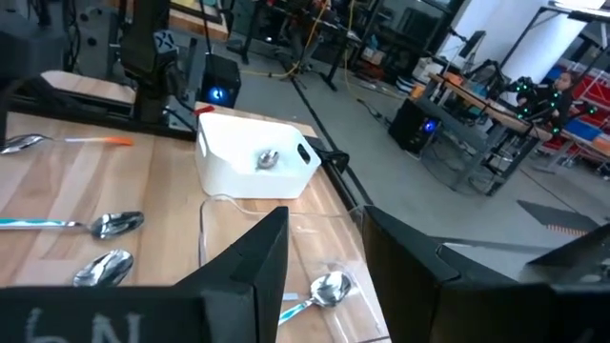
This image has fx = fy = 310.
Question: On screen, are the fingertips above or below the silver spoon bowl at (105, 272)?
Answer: above

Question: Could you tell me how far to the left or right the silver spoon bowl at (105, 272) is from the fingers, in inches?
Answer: left by 8.2 in

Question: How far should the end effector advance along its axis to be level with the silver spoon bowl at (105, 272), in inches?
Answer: 6.1 in

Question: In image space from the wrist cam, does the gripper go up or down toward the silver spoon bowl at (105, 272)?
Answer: down

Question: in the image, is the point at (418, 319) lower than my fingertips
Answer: yes

